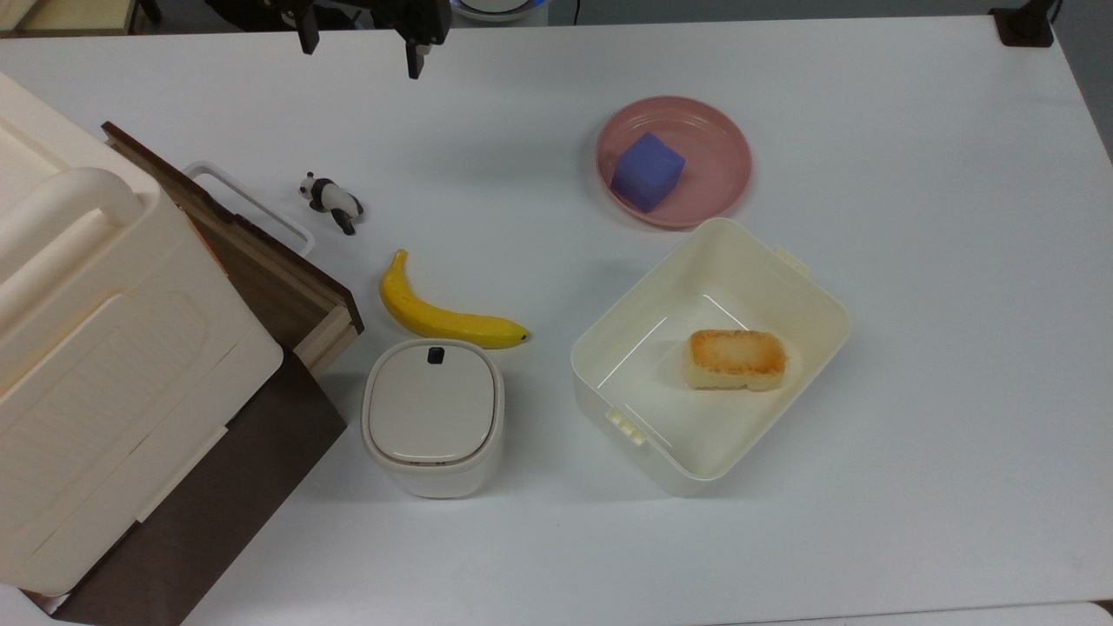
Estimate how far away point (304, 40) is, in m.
0.637
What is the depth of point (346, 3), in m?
0.594
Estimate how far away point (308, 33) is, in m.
0.636
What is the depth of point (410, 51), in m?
0.620
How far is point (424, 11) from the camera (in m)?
0.581
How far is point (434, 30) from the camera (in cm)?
59.4
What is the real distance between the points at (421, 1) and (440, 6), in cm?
1.8
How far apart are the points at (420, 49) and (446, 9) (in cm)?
3.9
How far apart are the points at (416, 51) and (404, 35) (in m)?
0.021
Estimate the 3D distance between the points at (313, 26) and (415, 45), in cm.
9.9
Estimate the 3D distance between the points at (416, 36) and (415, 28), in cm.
0.8
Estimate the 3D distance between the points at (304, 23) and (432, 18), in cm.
11.9
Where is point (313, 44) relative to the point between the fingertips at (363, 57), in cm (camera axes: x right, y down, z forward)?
-4.1, -1.0, -0.2
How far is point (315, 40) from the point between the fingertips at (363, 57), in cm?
4.3
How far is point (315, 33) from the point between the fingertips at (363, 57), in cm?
4.4
